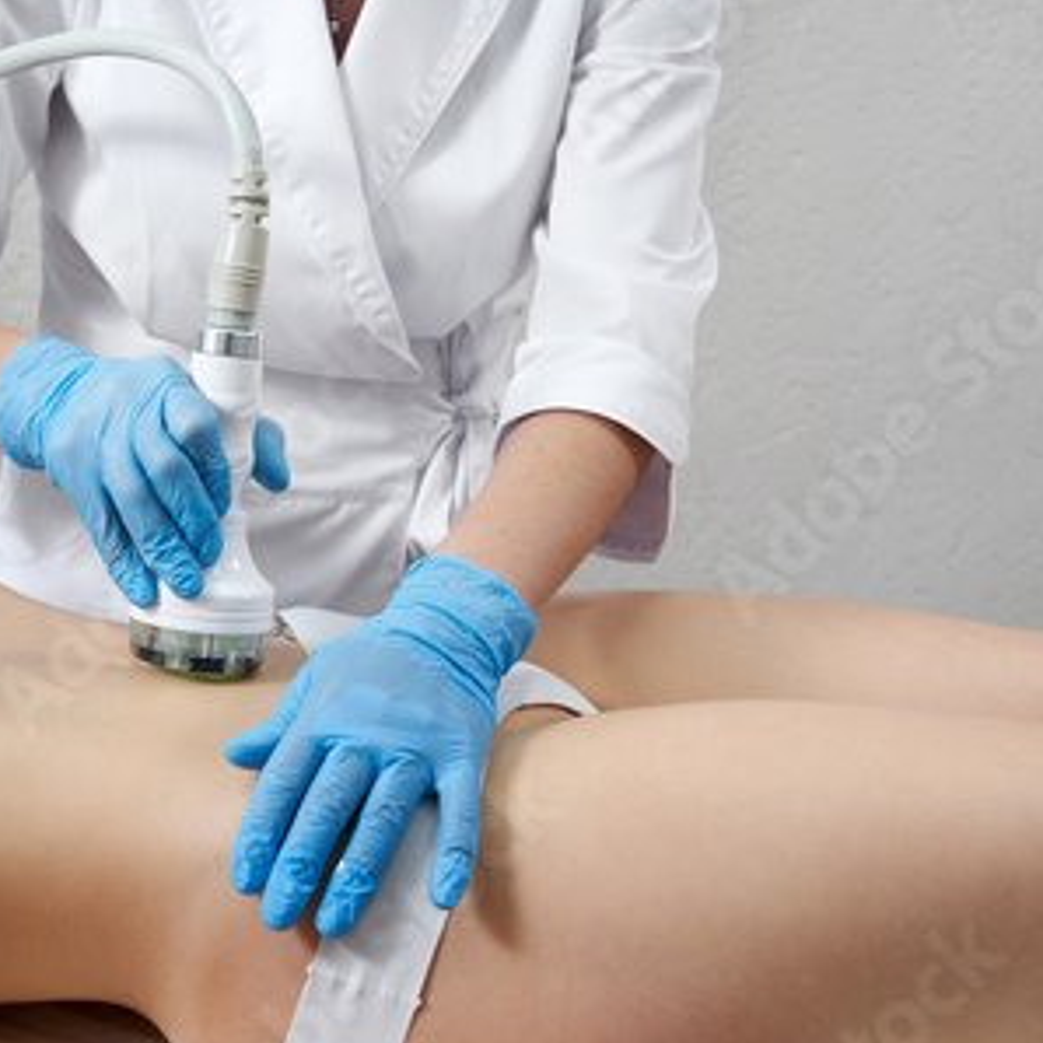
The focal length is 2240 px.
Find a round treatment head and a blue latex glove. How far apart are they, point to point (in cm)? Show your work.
Round treatment head: pixel (197, 652), depth ≈ 102.6 cm
Blue latex glove: pixel (379, 747), depth ≈ 94.5 cm
Difference in the image plane ≈ 8.6 cm
Depth difference = 102.6 - 94.5 = 8.1 cm
Total distance = sqrt(difference in the image plane^2 + depth difference^2) = sqrt(8.6^2 + 8.1^2) = 11.8 cm
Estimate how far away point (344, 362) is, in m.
1.264
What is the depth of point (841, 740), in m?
0.917
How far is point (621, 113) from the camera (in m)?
1.245
